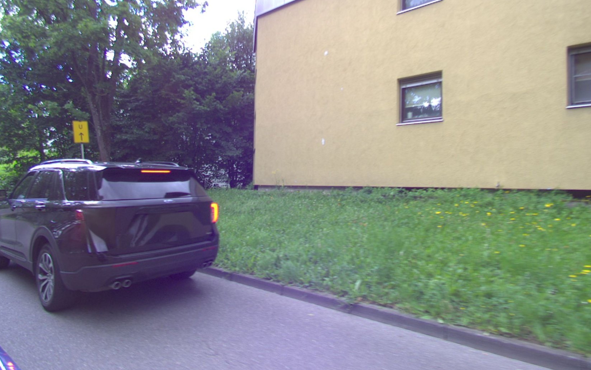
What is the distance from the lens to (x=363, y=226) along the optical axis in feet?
21.2

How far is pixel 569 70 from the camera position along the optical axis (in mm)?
6869

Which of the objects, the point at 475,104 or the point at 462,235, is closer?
the point at 462,235

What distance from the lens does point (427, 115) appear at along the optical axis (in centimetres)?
862

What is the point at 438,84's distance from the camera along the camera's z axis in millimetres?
8602

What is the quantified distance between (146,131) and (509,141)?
41.9ft

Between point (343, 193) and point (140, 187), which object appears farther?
point (343, 193)

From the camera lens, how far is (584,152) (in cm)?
671

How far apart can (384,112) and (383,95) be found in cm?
41

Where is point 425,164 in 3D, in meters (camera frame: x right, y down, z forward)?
(2.99, -0.46, 8.40)

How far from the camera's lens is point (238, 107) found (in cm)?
1553

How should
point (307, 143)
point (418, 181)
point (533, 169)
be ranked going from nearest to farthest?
point (533, 169), point (418, 181), point (307, 143)

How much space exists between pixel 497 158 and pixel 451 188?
1.08 m

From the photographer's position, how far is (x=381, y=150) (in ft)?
29.9

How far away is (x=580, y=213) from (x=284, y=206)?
5.09 m

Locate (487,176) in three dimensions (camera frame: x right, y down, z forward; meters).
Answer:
(3.98, -0.17, 7.65)

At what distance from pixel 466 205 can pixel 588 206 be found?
5.75 feet

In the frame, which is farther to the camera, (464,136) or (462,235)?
(464,136)

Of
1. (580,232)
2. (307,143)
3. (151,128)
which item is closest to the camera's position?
(580,232)

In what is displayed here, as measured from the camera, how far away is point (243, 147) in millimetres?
14899

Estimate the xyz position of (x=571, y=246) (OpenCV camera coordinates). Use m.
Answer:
(3.44, 0.74, 4.70)

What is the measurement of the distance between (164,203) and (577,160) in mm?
7188

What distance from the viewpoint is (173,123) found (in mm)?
12790
